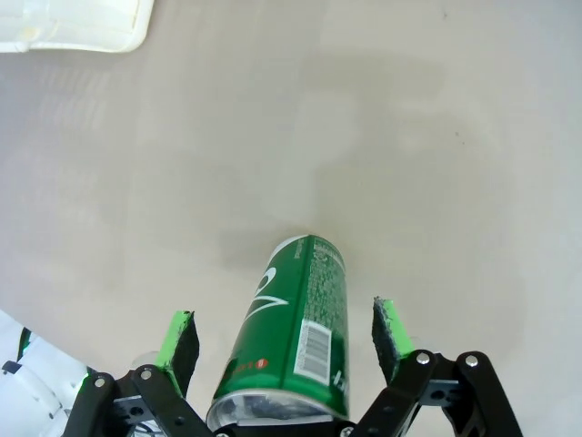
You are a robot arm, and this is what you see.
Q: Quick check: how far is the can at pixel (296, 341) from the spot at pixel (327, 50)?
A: I get 5.9 in.
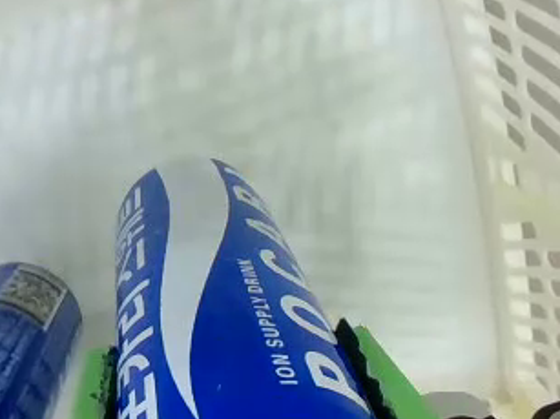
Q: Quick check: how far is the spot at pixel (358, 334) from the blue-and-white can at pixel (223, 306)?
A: I get 1.3 in.
